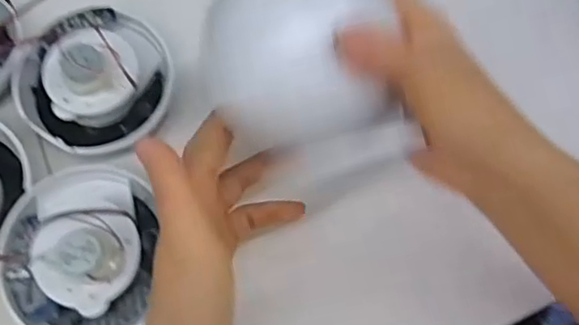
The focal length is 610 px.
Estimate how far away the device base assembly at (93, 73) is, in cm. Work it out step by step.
Endpoints: (11, 79), (173, 79)
Real span ≈ 11.5 cm
Span in the image = 173 - 11 = 162 px
Depth = focal length * real span / span in the image = 610 * 11.5 / 162 = 43.3 cm
